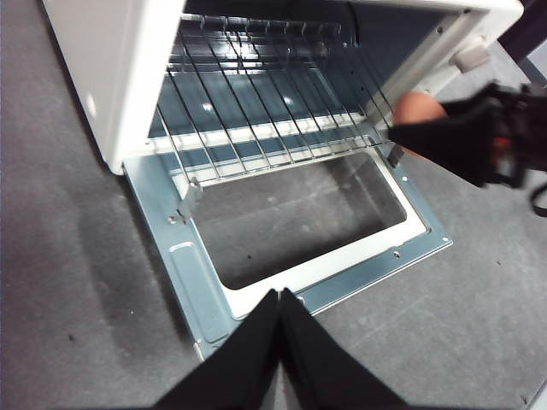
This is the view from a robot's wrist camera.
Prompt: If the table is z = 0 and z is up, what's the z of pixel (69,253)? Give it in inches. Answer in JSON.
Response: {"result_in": 0.0}

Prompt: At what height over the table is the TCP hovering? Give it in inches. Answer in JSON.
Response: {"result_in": 7.6}

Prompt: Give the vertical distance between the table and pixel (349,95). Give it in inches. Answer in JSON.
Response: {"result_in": 1.8}

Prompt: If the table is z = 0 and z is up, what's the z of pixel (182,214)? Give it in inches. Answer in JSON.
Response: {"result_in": 1.7}

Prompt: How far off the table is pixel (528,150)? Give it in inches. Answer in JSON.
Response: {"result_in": 7.1}

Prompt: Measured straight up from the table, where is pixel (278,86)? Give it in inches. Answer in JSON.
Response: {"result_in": 1.0}

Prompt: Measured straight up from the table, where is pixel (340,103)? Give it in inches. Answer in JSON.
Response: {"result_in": 1.3}

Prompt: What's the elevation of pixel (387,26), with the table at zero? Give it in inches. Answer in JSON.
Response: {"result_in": 5.1}

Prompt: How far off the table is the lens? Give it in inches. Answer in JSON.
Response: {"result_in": 11.9}

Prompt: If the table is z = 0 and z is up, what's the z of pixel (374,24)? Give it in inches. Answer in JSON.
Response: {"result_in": 4.7}

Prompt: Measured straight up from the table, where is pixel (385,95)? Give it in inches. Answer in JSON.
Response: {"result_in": 3.3}

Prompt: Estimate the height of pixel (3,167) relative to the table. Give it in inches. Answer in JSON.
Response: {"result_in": 0.0}

